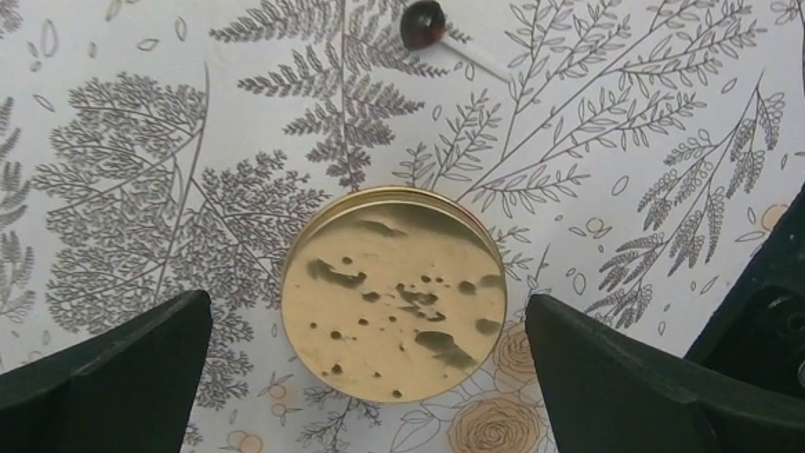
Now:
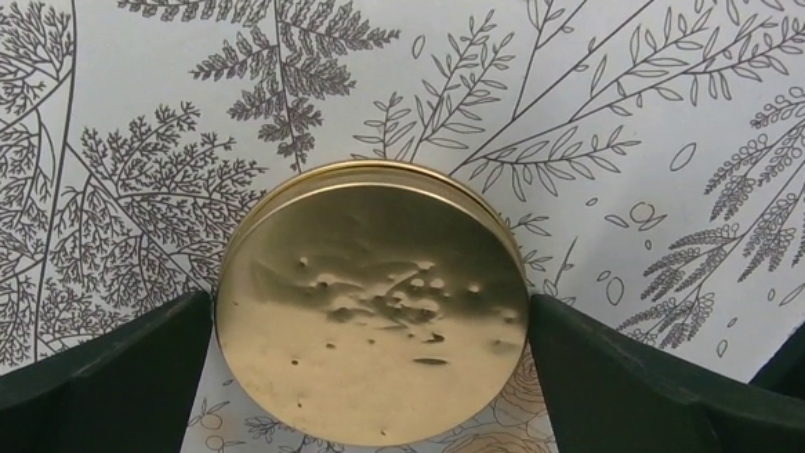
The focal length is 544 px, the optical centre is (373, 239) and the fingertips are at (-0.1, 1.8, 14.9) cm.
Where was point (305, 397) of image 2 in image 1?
[342, 361]
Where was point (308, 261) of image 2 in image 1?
[350, 258]
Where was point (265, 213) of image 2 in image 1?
[321, 223]
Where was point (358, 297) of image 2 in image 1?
[385, 284]
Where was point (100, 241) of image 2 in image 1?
[207, 248]
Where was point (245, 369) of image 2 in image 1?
[298, 338]
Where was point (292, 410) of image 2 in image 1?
[331, 373]
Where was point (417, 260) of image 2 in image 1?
[428, 257]
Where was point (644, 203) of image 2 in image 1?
[595, 218]
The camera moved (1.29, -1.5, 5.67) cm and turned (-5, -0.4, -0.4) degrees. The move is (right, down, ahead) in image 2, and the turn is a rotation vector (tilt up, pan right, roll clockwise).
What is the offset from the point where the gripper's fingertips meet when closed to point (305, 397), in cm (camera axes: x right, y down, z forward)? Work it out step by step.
Match in image 1: (342, 361)
Lens distortion: small
Corrected for the turn = (342, 361) rotated by (5, 0.4, 0.4) degrees = (346, 312)
Disparity in y = 312 − 397 = -85 px
Pixels from centre = 312 − 239 = 73 px
Depth = (focal length × move down − pixels from centre × move ahead) ÷ disparity = (544 × (-1.5) − 73 × 5.67) ÷ (-85) = (-816 − 413.91) ÷ (-85) = -1229.91 ÷ (-85) = 14.5 cm
Right of the camera = (x − centre x) × depth ÷ focal length = (305 − 373) × 14.5 ÷ 544 = -1.8 cm
Down from the camera = (y − centre y) × depth ÷ focal length = (397 − 239) × 14.5 ÷ 544 = 4.2 cm
Offset = (right, down, depth) − fingertips = (-1.8, 4.2, 14.5) − (-0.1, 1.8, 14.9) = (-1.7, 2.4, -0.4) cm
Between the fingers? maybe
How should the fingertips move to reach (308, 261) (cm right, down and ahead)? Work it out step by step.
Match in image 1: (350, 258)
Lens distortion: small
Corrected for the turn = (350, 258) rotated by (5, 0.4, 0.4) degrees = (354, 210)
Disparity in y = 210 − 261 = -51 px
Pixels from centre = 210 − 239 = -29 px
Depth = (focal length × move down − pixels from centre × move ahead) ÷ disparity = (544 × (-1.5) − (-29) × 5.67) ÷ (-51) = (-816 − (-164.43)) ÷ (-51) = -651.57 ÷ (-51) = 12.8 cm
Right of the camera = (x − centre x) × depth ÷ focal length = (308 − 373) × 12.8 ÷ 544 = -1.5 cm
Down from the camera = (y − centre y) × depth ÷ focal length = (261 − 239) × 12.8 ÷ 544 = 0.5 cm
Offset = (right, down, depth) − fingertips = (-1.5, 0.5, 12.8) − (-0.1, 1.8, 14.9) = (-1.4, -1.3, -2.1) cm
Between the fingers? no
